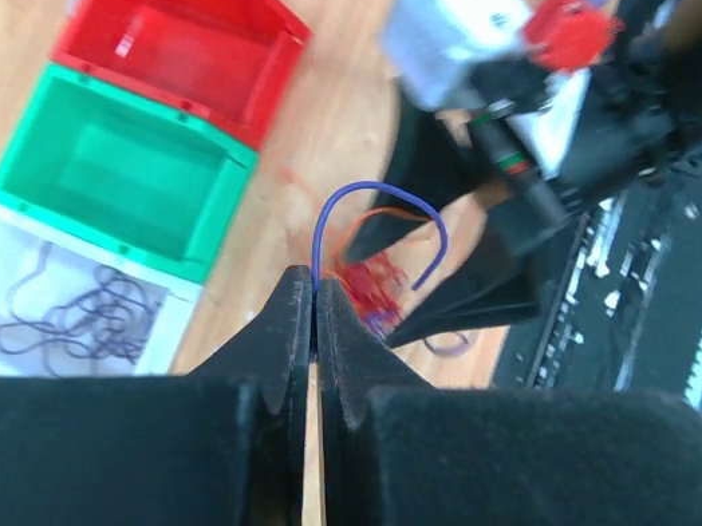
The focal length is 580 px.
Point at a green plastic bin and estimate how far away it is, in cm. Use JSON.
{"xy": [123, 171], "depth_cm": 53.0}
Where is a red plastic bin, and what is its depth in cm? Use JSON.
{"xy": [182, 34], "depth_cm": 54.6}
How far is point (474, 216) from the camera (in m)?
0.50
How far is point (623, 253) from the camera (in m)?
0.50
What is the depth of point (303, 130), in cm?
53.1
